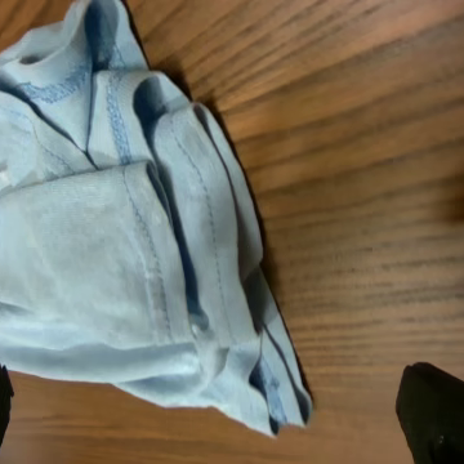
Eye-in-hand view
In the photo, does the fabric located at (94, 172) appear to the left of the hand? Return a boolean. True
image from the wrist: is it up or down to get on the fabric located at (94, 172) Up
How much more forward travel do the fingers need to be level with the fabric located at (94, 172)? No need to be exact. About 8 centimeters
